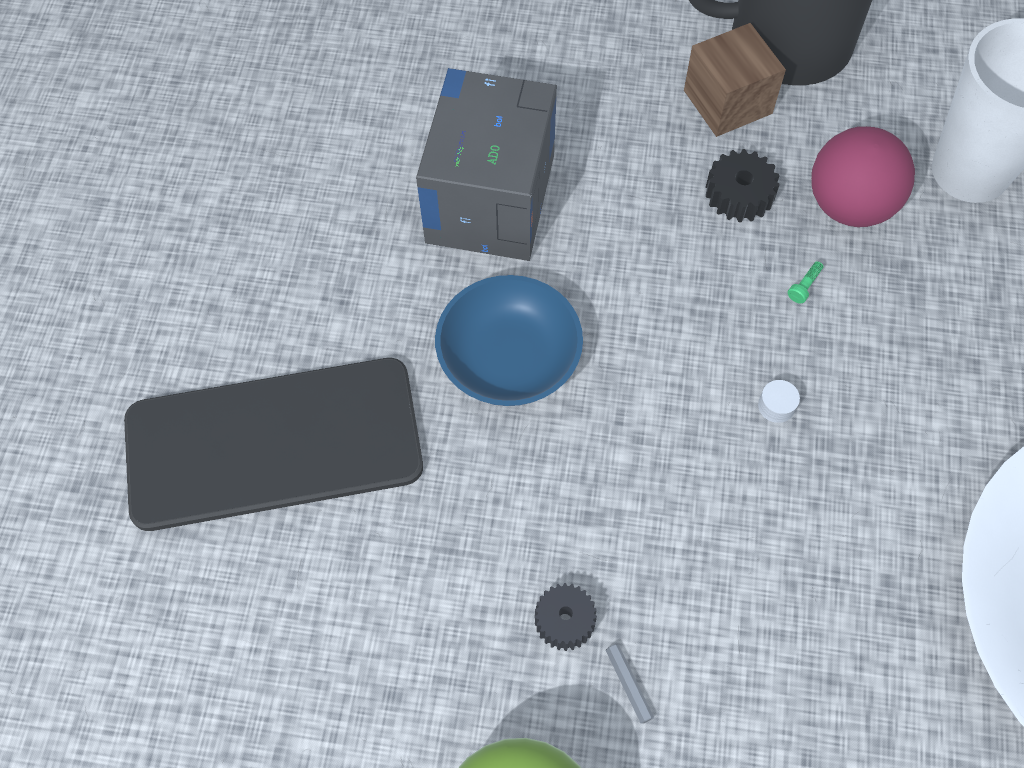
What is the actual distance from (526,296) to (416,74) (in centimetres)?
18.3

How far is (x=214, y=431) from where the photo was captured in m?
0.621

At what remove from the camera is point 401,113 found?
724 mm

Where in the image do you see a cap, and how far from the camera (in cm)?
[778, 401], 62.2 cm

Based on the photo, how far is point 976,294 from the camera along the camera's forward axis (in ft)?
2.177

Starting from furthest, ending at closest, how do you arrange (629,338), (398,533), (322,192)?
(322,192) > (629,338) > (398,533)

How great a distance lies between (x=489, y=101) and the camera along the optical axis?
0.644m

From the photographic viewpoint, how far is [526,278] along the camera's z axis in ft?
2.123

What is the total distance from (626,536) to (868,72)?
0.348m

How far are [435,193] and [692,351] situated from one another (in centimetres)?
16.7

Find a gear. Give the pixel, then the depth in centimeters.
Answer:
(742, 185), 67.9 centimeters

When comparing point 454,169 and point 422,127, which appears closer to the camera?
point 454,169

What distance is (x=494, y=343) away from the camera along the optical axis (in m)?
0.648

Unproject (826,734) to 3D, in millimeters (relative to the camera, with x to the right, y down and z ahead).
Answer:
(151, 168, 558)

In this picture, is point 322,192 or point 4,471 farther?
point 322,192

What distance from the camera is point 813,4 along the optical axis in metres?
0.669

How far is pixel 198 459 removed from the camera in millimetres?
614

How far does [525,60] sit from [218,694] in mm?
425

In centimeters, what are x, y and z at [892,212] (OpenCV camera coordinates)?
(21.4, -9.6, 65.4)
